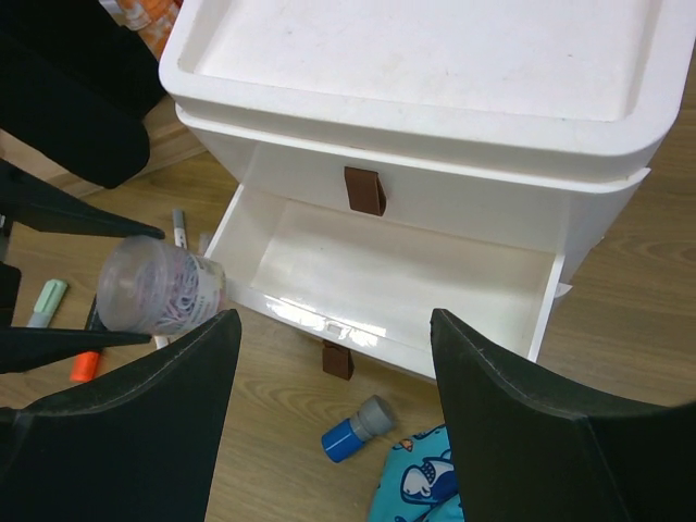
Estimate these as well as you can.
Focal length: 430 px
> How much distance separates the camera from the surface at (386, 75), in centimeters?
22.3 centimeters
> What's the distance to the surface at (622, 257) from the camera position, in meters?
0.389 meters
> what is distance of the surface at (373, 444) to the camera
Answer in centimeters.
38.7 centimeters
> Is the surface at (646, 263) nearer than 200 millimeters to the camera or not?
no
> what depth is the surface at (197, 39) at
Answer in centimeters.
25.8 centimeters
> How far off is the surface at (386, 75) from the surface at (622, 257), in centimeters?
30.0 centimeters
